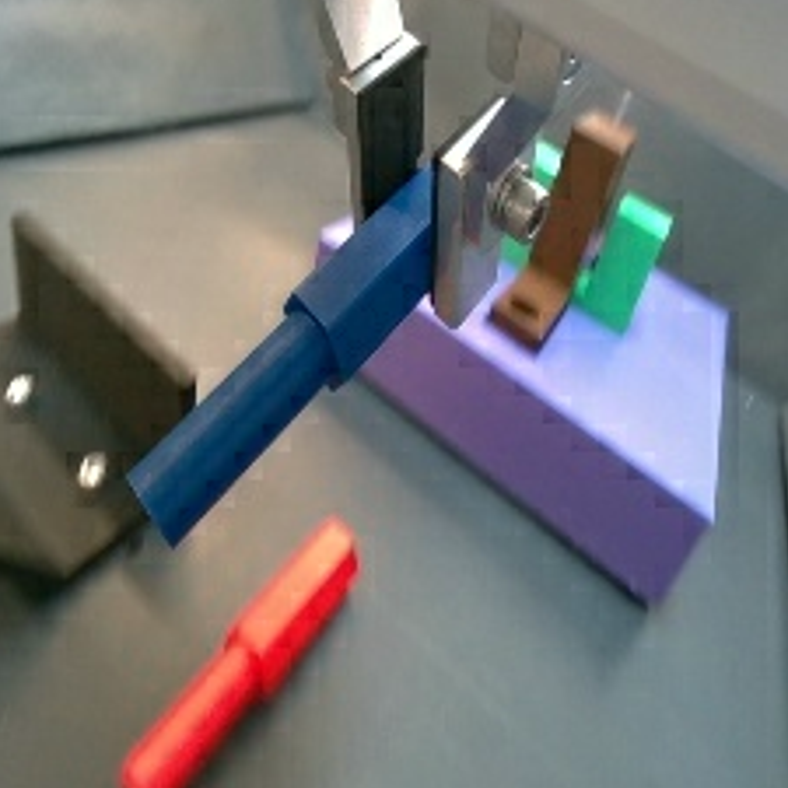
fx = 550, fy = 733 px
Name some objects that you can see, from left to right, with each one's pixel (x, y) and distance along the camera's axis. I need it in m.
- brown L-shaped block: [600, 145]; 0.308 m
- purple box: [611, 439]; 0.265 m
- green plastic block: [611, 285]; 0.338 m

